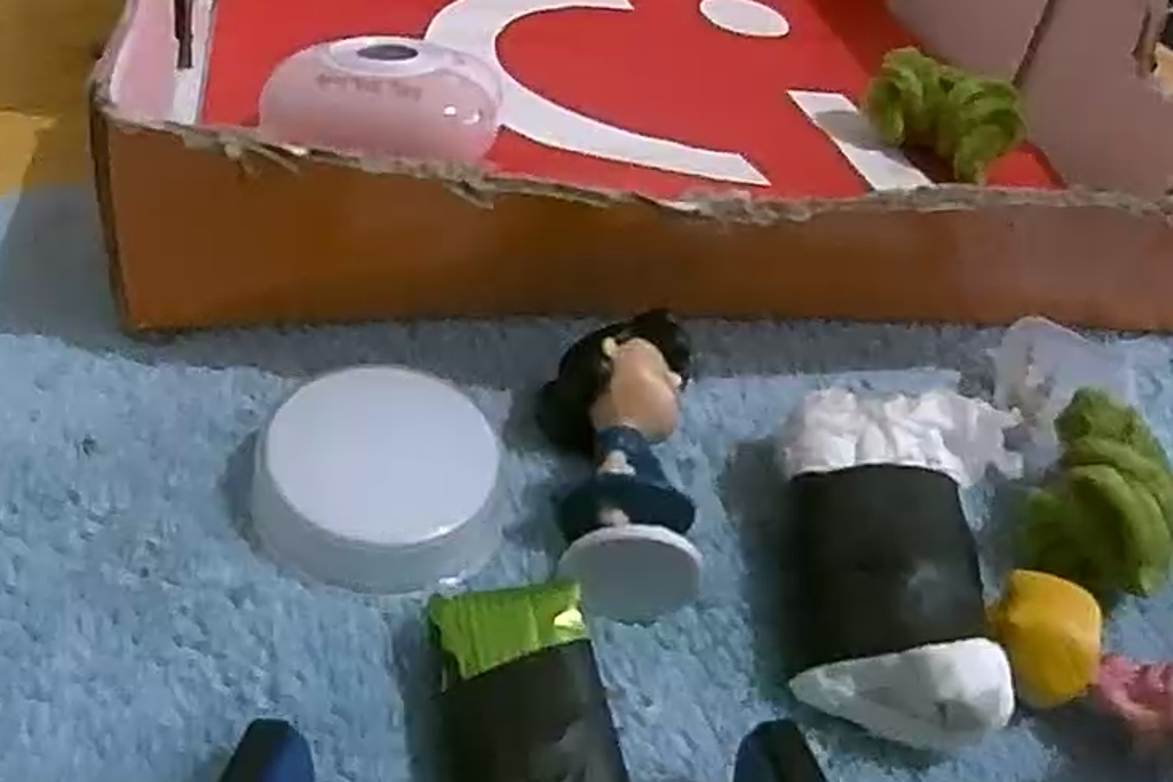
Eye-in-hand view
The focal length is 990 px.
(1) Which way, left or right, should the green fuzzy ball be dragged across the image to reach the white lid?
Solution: Left
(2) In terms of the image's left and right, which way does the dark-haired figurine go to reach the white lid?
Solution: Left
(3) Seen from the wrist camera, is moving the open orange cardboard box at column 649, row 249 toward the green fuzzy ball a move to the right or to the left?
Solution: Right
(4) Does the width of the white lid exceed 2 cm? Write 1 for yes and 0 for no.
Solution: 1
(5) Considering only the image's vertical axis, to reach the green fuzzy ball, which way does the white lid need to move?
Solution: Up
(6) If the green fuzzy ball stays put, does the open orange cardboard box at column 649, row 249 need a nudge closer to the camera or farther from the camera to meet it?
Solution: Farther
